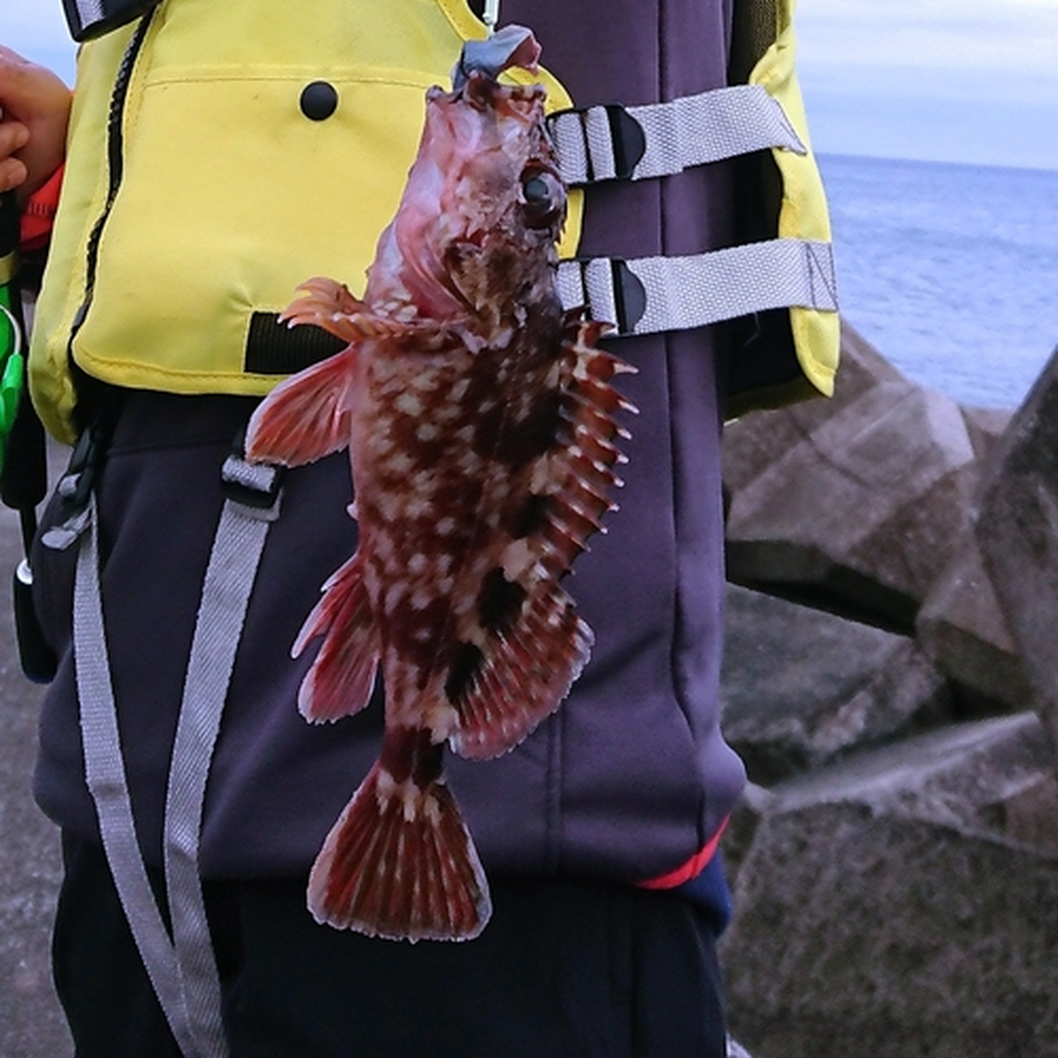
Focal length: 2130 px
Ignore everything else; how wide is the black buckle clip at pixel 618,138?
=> The black buckle clip at pixel 618,138 has a width of 43 mm.
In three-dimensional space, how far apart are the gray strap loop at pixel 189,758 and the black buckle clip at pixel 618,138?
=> Going straight from the gray strap loop at pixel 189,758 to the black buckle clip at pixel 618,138 covers 404 mm.
